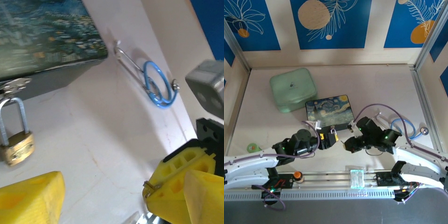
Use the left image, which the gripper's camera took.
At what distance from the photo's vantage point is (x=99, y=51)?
21.0 cm

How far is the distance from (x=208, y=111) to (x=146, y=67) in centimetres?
31.4

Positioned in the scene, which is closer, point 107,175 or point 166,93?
point 107,175

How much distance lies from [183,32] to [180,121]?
1.084ft

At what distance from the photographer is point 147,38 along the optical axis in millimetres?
556

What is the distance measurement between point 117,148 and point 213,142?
171 millimetres

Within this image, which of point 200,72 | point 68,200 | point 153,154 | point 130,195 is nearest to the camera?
point 200,72

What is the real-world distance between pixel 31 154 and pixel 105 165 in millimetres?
109

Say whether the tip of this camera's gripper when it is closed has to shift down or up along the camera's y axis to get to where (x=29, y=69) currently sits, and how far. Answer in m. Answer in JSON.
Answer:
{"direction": "up", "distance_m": 0.067}

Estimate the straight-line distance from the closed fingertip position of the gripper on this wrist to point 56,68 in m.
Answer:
0.111

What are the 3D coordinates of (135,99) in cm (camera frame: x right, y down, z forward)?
(5.1, -2.7, 39.3)

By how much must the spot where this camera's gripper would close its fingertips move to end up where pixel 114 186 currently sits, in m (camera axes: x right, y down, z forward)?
(-0.003, 0.076, 0.180)

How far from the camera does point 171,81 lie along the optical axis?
0.582m

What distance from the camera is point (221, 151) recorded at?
13.8 centimetres

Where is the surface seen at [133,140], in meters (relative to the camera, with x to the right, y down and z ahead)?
(0.041, 0.054, 0.343)

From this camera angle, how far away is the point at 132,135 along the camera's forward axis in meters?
0.345

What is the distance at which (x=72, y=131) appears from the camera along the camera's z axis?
253 millimetres

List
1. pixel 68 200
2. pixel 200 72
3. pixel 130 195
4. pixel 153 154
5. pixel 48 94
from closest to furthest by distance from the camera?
pixel 200 72, pixel 68 200, pixel 48 94, pixel 130 195, pixel 153 154

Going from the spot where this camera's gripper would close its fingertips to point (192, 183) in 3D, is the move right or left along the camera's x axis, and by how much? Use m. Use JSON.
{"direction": "right", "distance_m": 0.030}

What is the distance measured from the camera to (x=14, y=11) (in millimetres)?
148

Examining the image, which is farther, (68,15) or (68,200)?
(68,200)

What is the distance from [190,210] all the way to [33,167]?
171 mm

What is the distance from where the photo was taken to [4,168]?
184 mm

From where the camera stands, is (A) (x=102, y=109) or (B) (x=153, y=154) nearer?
(A) (x=102, y=109)

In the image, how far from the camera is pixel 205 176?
0.080 meters

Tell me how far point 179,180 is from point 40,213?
10.8cm

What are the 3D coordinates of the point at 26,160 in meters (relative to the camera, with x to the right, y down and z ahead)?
(-0.092, 0.052, 0.199)
